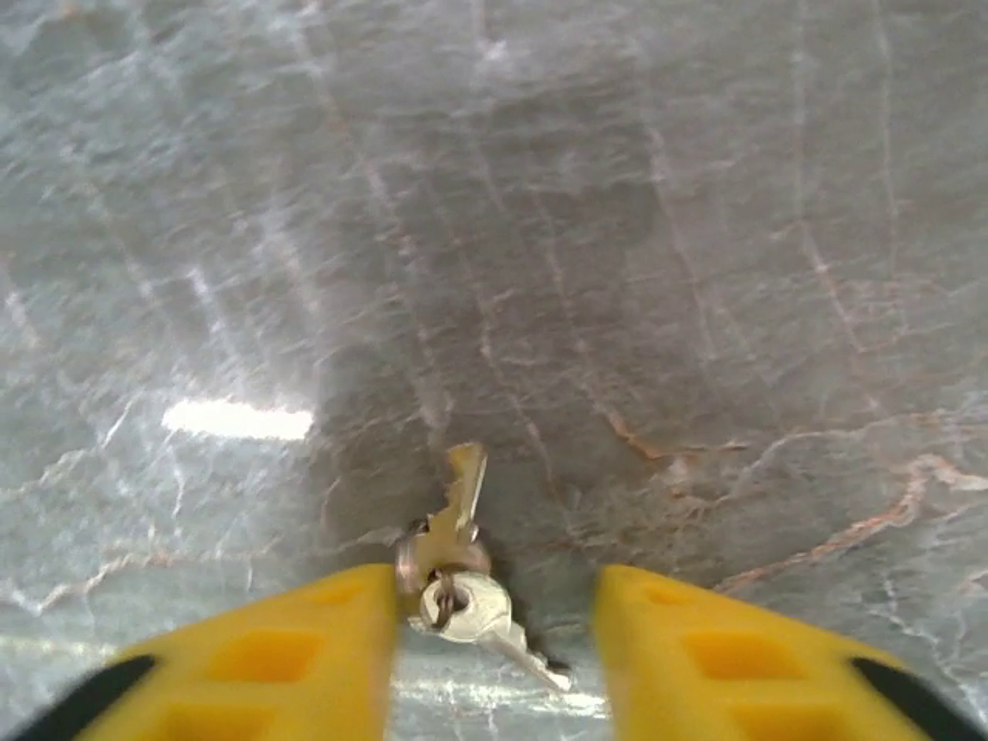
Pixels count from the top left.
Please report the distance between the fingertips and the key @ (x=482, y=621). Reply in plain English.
The gap from the gripper tips to the key @ (x=482, y=621) is around 0.3 in.
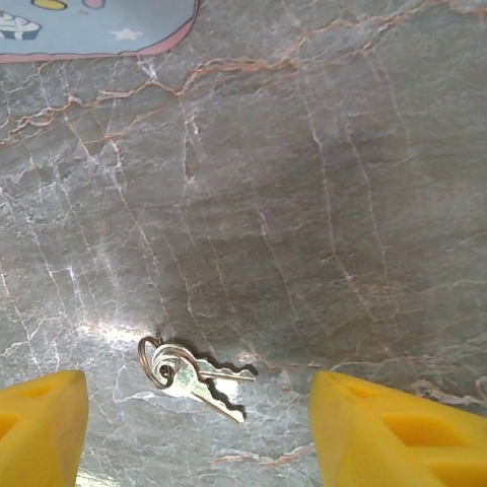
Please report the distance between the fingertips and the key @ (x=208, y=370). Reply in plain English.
The gap from the gripper tips to the key @ (x=208, y=370) is around 0.9 in.
